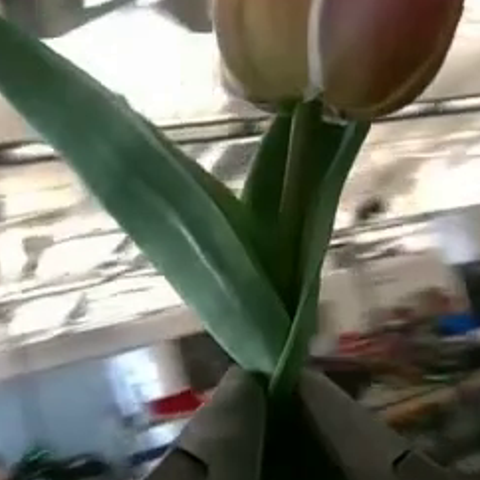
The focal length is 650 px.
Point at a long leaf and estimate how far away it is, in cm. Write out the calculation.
Position in the image: (143, 183)
Endpoints: (73, 167), (133, 113)
Size in pixels = sqrt((133 - 73)^2 + (167 - 113)^2) = 81 px
True size ≈ 1.3 cm
Distance = focal length * true size / size in pixels = 650 * 1.3 / 81 = 10.4 cm
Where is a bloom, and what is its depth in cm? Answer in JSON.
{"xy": [338, 6], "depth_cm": 9.3}
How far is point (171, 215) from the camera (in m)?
0.098
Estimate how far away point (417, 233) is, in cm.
482.1
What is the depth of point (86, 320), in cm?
446.7
